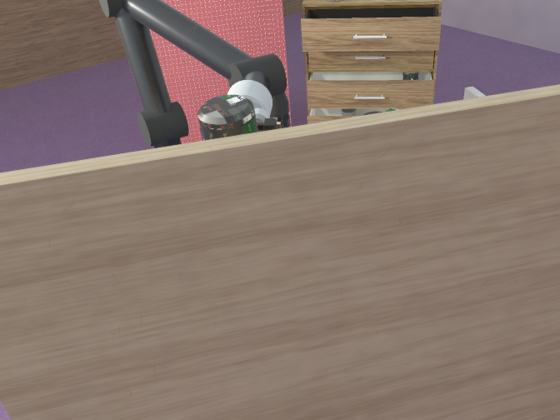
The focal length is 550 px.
Q: Where along the depth axis is the spot at pixel (274, 102), counting from the camera?
A: 45.0 in
Q: Is the spot at pixel (287, 125) nearer to the point the photo was taken from than the spot at pixel (227, 115)?
A: No
Q: Calculate the distance from the spot at pixel (231, 382) to the spot at pixel (271, 46).
A: 78.2 in
Q: Which of these is closer to the viewer: the spot at pixel (284, 116) or the spot at pixel (271, 46)?
A: The spot at pixel (284, 116)
Q: What depth does the camera see the spot at pixel (193, 112) at?
A: 96.6 in
Q: In this picture, how far from the camera is the spot at pixel (231, 382)?
A: 22.9 in
